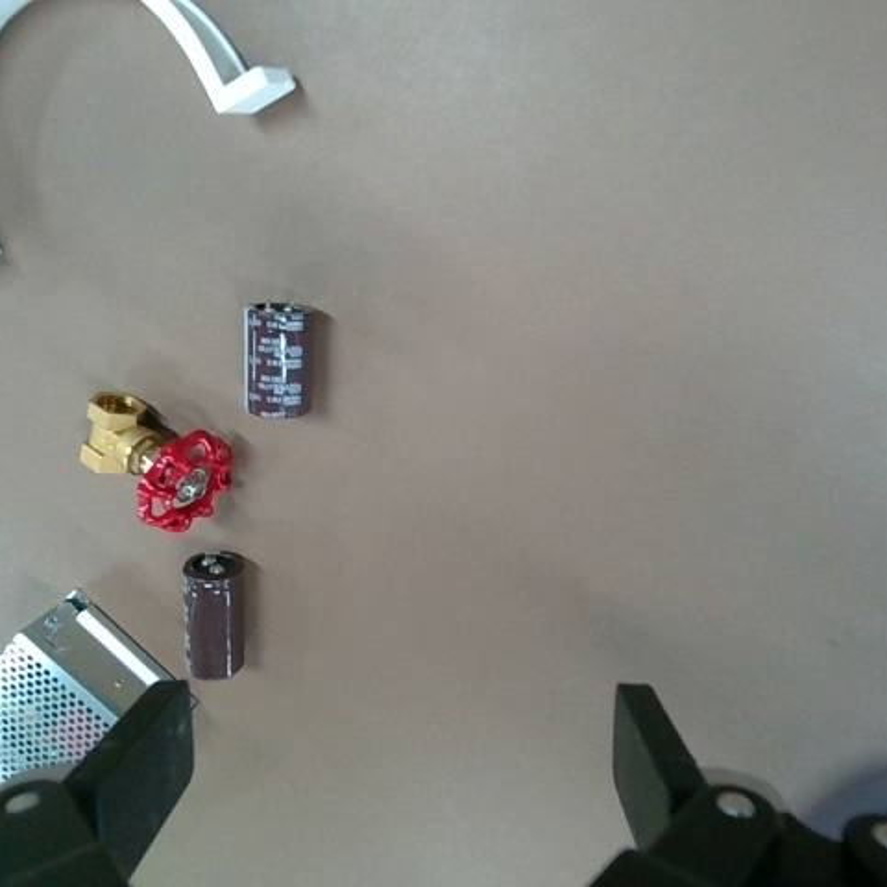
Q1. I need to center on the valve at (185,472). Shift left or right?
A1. Hmm, left.

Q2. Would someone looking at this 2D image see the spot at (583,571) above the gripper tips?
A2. Yes.

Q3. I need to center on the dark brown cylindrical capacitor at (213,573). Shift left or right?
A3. Hmm, left.

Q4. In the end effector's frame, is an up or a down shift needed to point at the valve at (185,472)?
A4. Shift up.

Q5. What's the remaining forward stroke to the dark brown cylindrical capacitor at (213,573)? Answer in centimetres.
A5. About 19.2 cm.

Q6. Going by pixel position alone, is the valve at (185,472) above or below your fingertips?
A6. The valve at (185,472) appears above the fingertips in the shot.

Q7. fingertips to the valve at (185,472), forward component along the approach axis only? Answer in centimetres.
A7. 15.8 cm along the approach axis.

